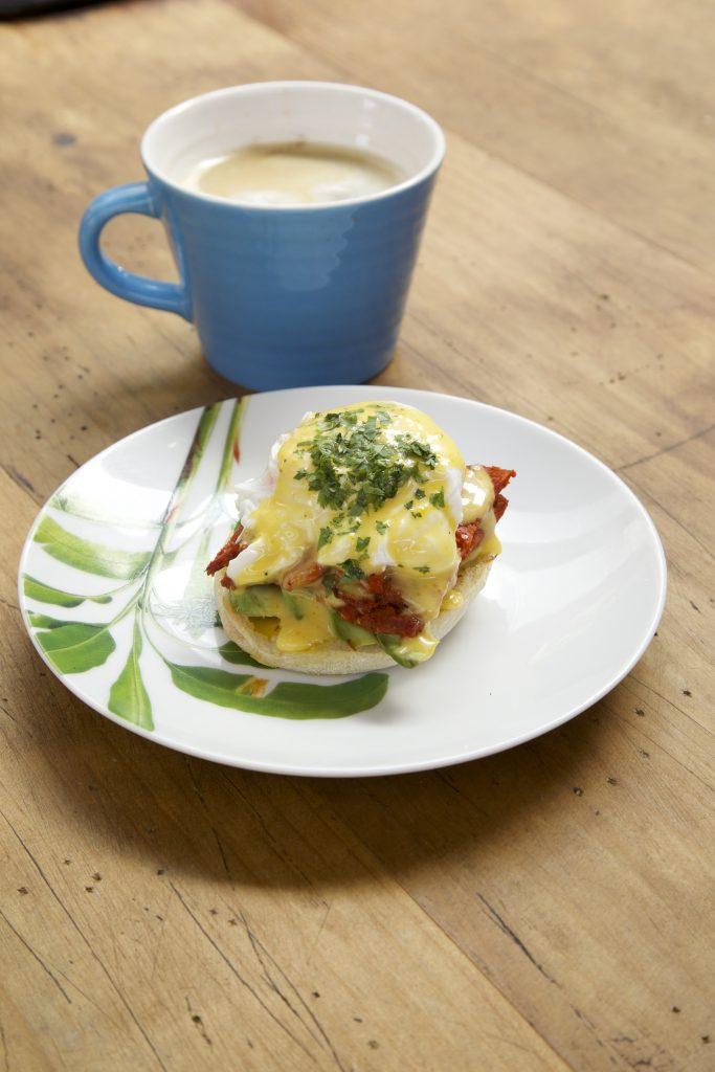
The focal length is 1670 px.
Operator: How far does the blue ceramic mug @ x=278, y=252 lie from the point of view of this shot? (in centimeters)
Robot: 58.6 centimeters
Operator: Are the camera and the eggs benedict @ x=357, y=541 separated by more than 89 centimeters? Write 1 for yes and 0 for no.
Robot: 0
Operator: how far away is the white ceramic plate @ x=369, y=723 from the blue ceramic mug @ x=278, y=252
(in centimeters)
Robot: 18.8 centimeters
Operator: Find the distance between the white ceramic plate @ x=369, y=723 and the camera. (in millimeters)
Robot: 482 millimeters
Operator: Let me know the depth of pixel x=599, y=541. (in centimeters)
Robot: 53.5 centimeters
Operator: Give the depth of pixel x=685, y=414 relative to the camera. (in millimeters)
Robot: 642 millimeters
